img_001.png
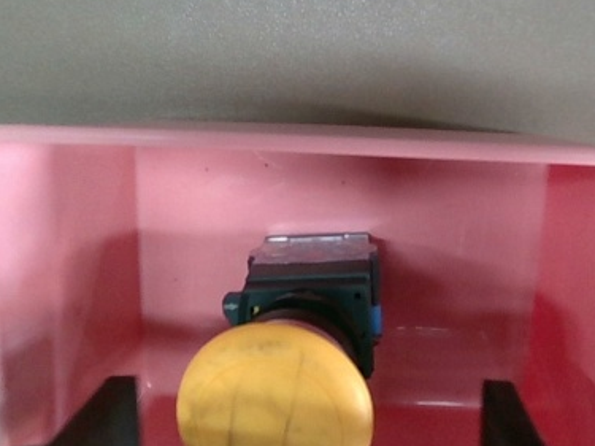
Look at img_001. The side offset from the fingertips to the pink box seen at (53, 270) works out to 6.1 cm to the left.
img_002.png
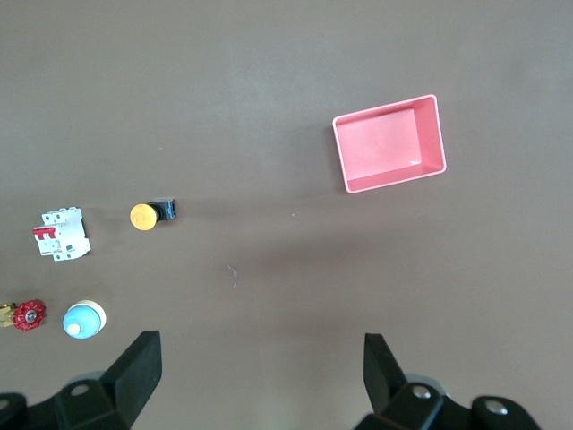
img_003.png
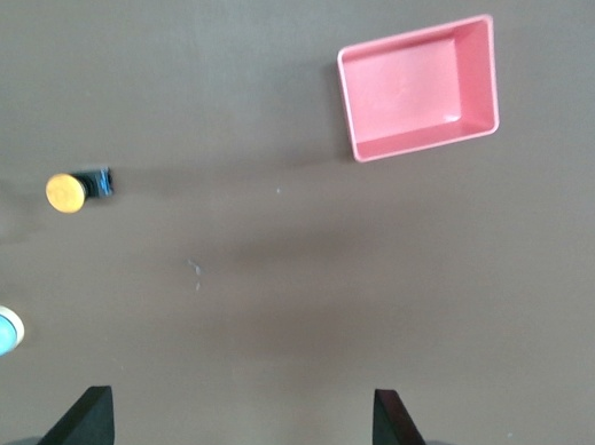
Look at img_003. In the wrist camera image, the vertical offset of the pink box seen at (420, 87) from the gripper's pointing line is 18.9 cm up.
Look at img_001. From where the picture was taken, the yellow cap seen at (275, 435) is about 11.4 cm away.
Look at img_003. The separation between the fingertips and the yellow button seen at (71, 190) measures 35.9 cm.
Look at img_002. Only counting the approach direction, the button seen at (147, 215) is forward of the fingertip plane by 33.8 cm.
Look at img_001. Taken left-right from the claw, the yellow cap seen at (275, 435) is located 0.5 cm to the left.
